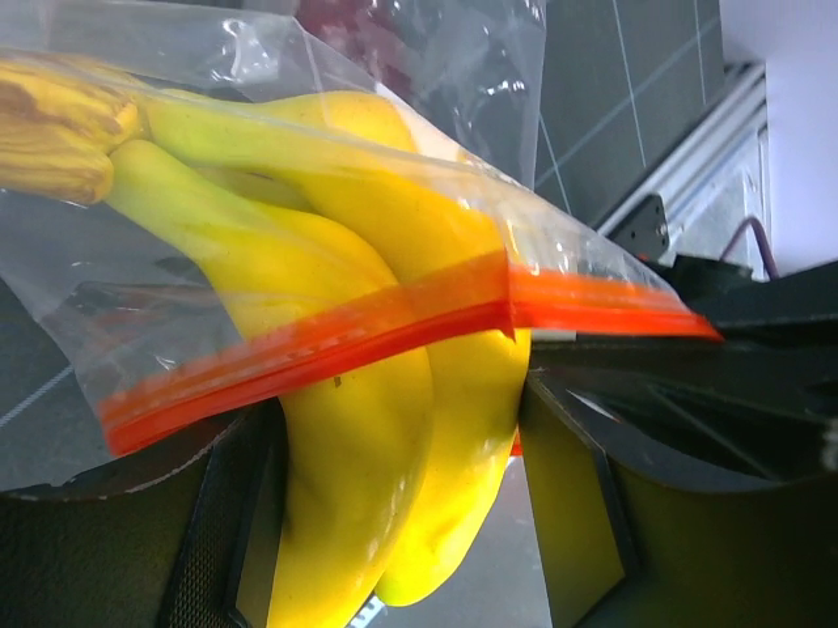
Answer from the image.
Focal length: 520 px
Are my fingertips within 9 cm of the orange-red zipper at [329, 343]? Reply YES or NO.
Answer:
YES
